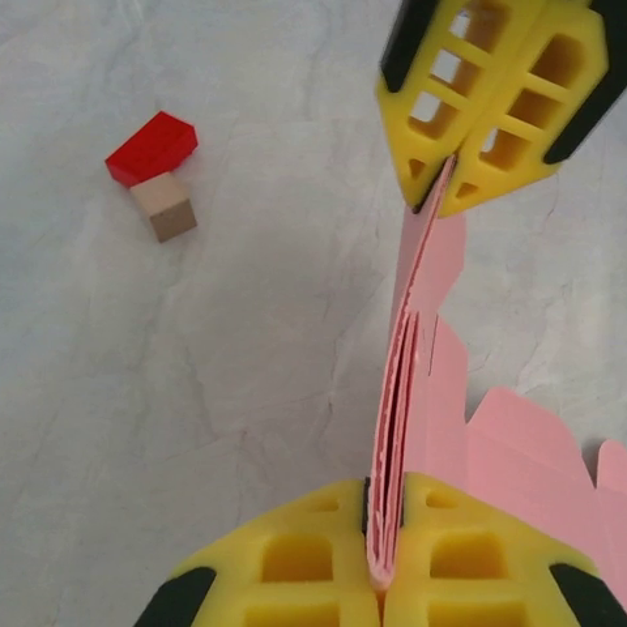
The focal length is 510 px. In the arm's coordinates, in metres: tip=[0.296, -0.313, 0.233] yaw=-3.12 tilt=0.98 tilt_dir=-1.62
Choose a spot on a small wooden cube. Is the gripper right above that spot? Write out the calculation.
Small wooden cube: at (163, 199)
Going straight down, the gripper lands at: (337, 577)
Offset right in the image ≈ -0.125 m
Offset up in the image ≈ 0.227 m
Image right, in the arm's axes = (cos(yaw), sin(yaw)) = (cos(-3.12), sin(-3.12)) = (-1.000, -0.022)
Image up, in the arm's axes = (-sin(yaw), cos(yaw)) = (0.022, -1.000)
Move = offset right × image right + offset up × image up = -0.125 × (-1.000, -0.022) + 0.227 × (0.022, -1.000) = (0.130, -0.224) m
Target = tip + move = (0.296, -0.313) + (0.130, -0.224) = (0.426, -0.537) m
Length of the move = √(0.130² + (-0.224)²) = 0.259 m
Lined up (within 0.02 m)? 0.259 ≥ 0.02, so no
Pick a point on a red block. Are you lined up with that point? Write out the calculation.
Red block: at (163, 143)
Going straight down, the gripper lands at: (337, 577)
Offset right in the image ≈ -0.138 m
Offset up in the image ≈ 0.285 m
Image right, in the arm's axes = (cos(yaw), sin(yaw)) = (cos(-3.12), sin(-3.12)) = (-1.000, -0.022)
Image up, in the arm's axes = (-sin(yaw), cos(yaw)) = (0.022, -1.000)
Move = offset right × image right + offset up × image up = -0.138 × (-1.000, -0.022) + 0.285 × (0.022, -1.000) = (0.144, -0.282) m
Target = tip + move = (0.296, -0.313) + (0.144, -0.282) = (0.440, -0.595) m
Length of the move = √(0.144² + (-0.282)²) = 0.317 m
Lined up (within 0.02 m)? 0.317 ≥ 0.02, so no
